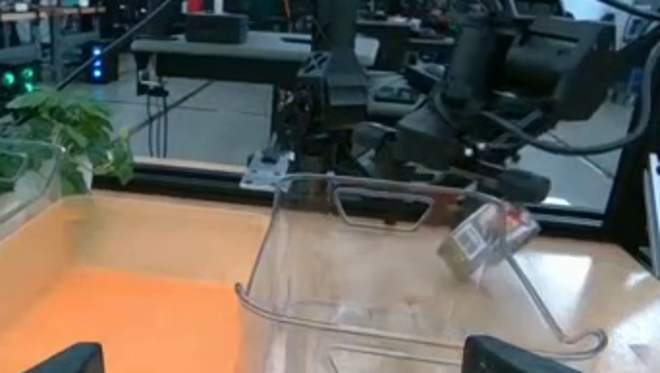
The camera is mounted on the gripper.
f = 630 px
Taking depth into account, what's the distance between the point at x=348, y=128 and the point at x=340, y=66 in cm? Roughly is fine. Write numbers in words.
seven centimetres

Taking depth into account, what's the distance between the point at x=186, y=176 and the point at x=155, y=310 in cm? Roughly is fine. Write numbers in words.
thirty-three centimetres

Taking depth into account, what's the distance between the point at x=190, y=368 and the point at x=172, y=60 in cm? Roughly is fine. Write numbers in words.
ninety-one centimetres

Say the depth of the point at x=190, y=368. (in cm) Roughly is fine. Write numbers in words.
forty-one centimetres

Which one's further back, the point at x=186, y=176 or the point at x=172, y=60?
the point at x=172, y=60

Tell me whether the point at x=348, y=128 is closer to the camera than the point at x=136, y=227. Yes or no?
no

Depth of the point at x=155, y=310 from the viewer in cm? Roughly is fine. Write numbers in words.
forty-eight centimetres

